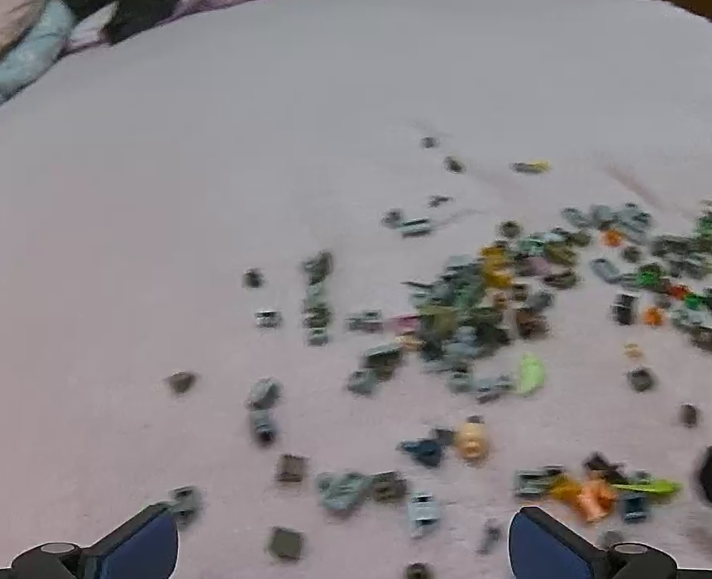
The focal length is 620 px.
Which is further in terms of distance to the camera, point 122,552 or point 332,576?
point 332,576

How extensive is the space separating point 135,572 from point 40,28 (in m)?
1.528

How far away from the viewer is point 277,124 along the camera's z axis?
49.2 centimetres

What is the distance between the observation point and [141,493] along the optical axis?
0.641ft

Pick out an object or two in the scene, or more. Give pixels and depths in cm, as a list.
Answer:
- pink bedspread (84, 232): 38.0 cm

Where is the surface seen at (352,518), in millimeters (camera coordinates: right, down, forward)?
(-1, 69, 179)

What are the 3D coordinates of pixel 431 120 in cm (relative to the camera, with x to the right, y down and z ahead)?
(5.7, -12.9, 45.6)

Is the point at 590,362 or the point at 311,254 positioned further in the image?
the point at 311,254

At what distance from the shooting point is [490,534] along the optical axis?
0.553 feet

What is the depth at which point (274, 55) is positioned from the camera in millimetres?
732

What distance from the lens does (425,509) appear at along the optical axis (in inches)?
6.97

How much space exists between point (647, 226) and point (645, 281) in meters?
0.060

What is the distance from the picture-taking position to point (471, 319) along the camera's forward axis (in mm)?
250

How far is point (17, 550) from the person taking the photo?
178 millimetres

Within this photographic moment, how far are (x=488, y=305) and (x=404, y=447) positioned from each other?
0.282 ft

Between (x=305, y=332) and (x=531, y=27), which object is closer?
(x=305, y=332)

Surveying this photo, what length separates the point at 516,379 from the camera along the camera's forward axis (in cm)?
22.0

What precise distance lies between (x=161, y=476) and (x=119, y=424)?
36 mm
